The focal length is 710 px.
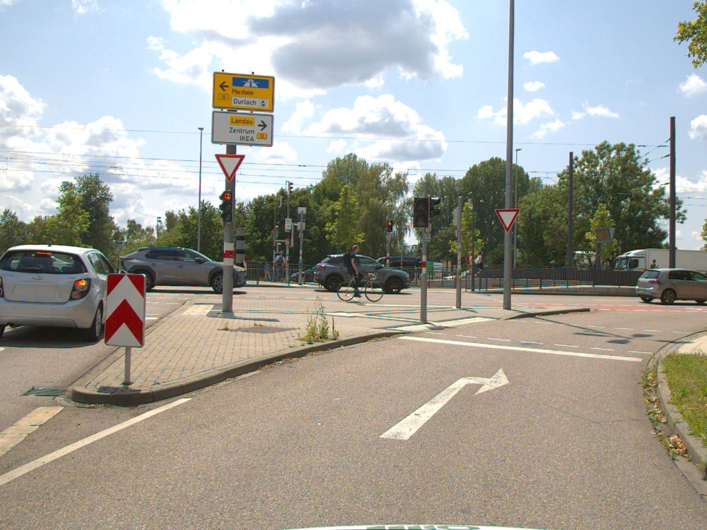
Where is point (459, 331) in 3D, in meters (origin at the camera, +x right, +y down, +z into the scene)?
(2.43, 1.46, 16.23)

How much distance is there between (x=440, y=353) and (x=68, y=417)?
675cm

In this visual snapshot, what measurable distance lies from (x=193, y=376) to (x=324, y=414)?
2251 millimetres

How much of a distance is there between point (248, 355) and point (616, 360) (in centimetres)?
632

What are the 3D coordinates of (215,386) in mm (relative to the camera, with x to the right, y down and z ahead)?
(-1658, 1395, 8684)

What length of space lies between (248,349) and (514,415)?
502 centimetres

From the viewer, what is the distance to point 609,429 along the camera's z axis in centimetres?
702

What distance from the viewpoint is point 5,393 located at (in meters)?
7.80

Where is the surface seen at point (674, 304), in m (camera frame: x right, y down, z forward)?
(13.44, 1.57, 29.37)

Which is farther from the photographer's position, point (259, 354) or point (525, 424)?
point (259, 354)

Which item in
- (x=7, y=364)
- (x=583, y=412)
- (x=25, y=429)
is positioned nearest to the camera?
(x=25, y=429)

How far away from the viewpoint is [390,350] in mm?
12511

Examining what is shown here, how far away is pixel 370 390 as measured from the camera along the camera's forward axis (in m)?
8.63

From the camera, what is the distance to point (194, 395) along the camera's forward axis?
811 cm

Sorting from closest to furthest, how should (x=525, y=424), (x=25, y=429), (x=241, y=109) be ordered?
1. (x=25, y=429)
2. (x=525, y=424)
3. (x=241, y=109)

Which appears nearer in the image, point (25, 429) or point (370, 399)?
point (25, 429)

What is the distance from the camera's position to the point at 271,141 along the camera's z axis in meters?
19.7

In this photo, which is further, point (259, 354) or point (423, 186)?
point (423, 186)

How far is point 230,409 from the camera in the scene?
7353 mm

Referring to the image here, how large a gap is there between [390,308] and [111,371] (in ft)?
48.6

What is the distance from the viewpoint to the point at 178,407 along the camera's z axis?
24.0 ft

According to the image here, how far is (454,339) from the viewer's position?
14724 mm

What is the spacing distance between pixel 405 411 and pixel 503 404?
1.29 m
